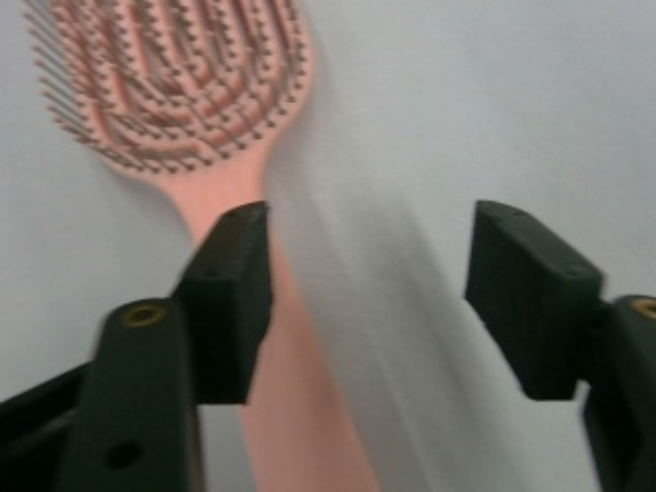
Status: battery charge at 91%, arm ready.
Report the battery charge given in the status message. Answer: 91%
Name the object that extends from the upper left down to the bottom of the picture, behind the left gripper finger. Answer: It is a pink hairbrush.
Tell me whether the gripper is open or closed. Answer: The gripper is open.
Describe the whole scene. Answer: A pink hairbrush with dark-tipped bristles lies on a plain, light grey surface. Two black gripper fingers reach in from the left and right, with the left one overlapping the brush's handle. The picture is slightly blurry.
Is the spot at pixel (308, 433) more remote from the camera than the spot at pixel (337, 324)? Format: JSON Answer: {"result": false}
